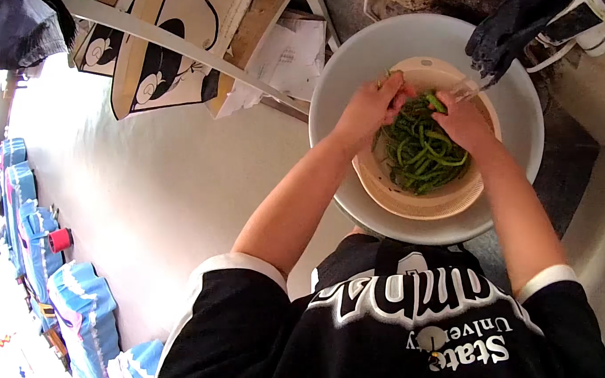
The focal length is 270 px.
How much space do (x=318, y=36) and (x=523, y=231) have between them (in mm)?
707

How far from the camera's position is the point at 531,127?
0.33 meters

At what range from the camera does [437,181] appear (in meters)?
0.47

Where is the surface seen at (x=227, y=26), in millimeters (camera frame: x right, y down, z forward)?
(-177, -341, 491)

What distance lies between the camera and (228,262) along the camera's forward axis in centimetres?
29.8

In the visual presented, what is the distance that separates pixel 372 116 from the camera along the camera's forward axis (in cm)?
31.7

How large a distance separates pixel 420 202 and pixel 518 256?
0.19m

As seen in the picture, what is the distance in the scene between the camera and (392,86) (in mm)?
314

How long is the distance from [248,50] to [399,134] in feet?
1.15

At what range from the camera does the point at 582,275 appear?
0.996ft

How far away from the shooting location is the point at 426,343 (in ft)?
0.58

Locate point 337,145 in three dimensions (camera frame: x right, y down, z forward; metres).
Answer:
(0.041, -0.053, 0.322)

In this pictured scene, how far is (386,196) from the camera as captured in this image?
44.0 centimetres

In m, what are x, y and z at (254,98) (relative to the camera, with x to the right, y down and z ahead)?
(-0.159, -0.280, 0.815)

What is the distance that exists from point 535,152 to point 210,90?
65.0 centimetres

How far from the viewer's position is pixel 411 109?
1.539ft
